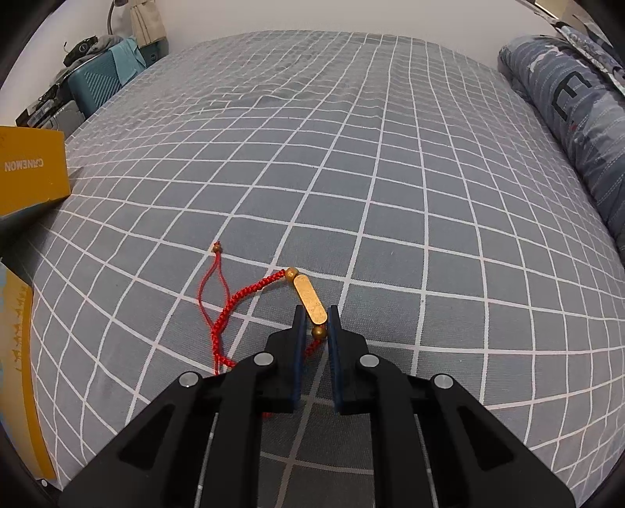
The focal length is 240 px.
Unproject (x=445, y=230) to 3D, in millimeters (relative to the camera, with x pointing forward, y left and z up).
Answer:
(174, -101, 20)

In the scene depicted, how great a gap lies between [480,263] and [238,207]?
0.197 metres

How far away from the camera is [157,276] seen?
14.6 cm

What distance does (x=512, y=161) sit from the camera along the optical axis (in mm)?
258

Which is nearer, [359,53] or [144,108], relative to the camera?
[144,108]

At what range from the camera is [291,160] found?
0.223 metres

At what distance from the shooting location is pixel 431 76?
42.3 centimetres

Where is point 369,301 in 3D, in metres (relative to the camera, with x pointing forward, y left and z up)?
(0.139, -0.030, -0.028)

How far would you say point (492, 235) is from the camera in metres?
0.173

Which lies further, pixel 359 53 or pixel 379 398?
pixel 359 53

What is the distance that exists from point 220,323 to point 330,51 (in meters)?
0.719

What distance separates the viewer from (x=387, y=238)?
16.8 cm

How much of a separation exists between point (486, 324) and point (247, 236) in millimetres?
179

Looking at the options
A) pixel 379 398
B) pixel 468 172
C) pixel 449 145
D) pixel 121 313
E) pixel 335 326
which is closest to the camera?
pixel 379 398

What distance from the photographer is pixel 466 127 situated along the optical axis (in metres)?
0.301

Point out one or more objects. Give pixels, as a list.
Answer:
- braided red cord bracelet (230, 304)

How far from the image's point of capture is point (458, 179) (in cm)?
21.8

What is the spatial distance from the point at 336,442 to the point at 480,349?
0.333ft
